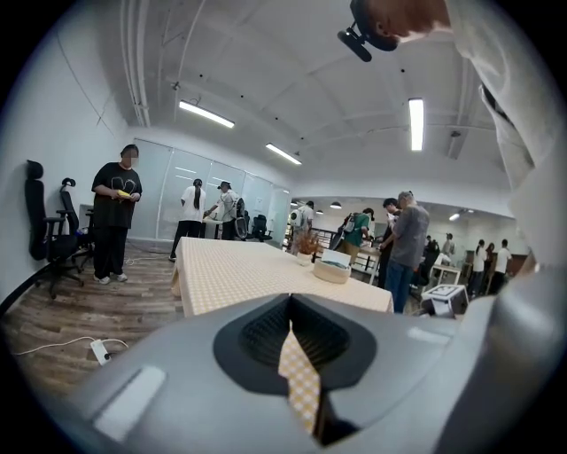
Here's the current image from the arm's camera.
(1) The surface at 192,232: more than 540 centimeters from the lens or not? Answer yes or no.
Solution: no
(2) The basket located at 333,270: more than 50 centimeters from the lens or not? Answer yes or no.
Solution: yes
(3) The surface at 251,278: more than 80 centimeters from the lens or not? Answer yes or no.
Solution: no
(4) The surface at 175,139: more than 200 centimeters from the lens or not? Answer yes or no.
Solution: yes
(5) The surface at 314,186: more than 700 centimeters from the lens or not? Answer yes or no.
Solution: no
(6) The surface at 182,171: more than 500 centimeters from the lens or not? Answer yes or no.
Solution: no
